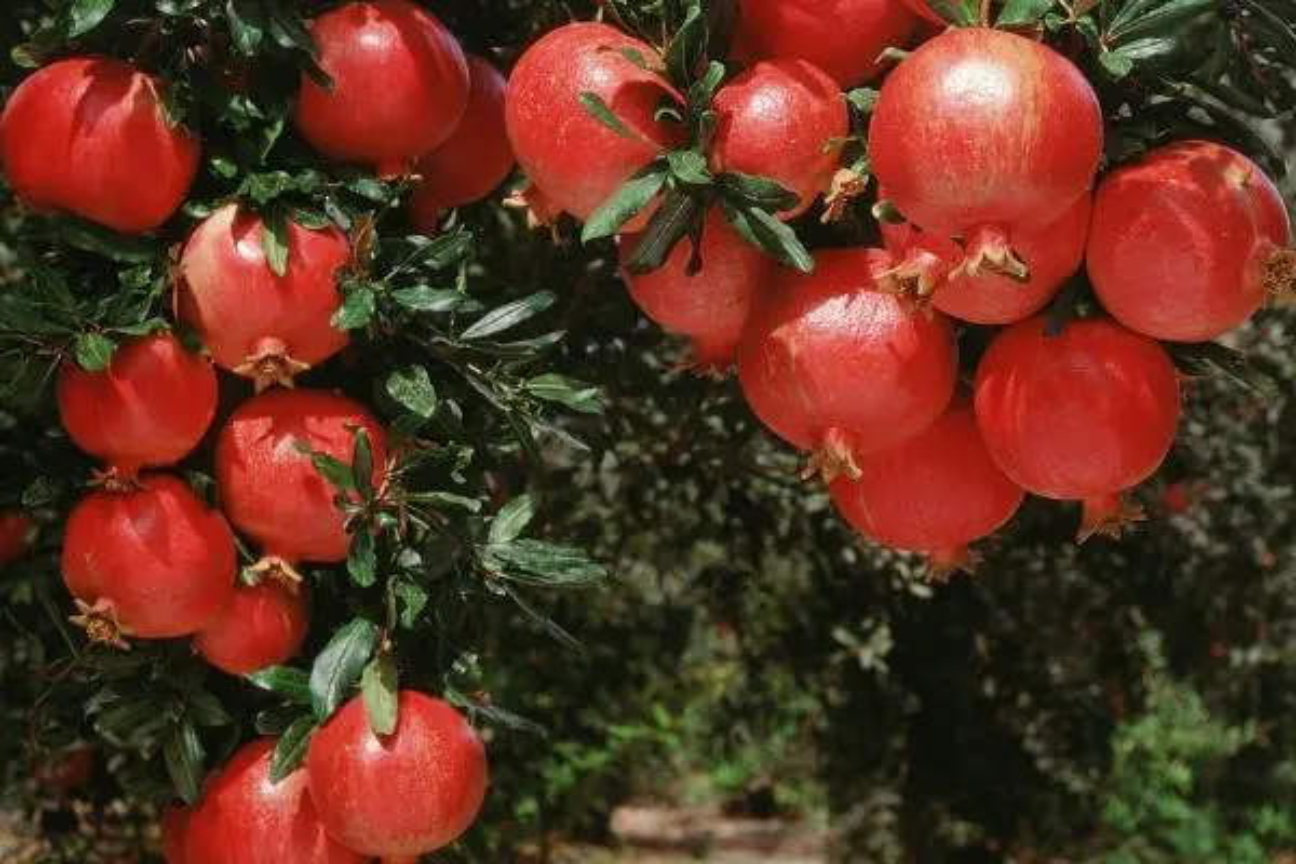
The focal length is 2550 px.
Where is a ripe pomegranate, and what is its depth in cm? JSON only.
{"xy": [986, 139], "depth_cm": 99.6}
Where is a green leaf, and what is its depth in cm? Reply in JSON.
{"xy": [342, 666], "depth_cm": 116.7}
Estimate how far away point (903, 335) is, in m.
1.080
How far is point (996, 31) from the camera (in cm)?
102.4
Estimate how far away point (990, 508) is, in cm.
113.5
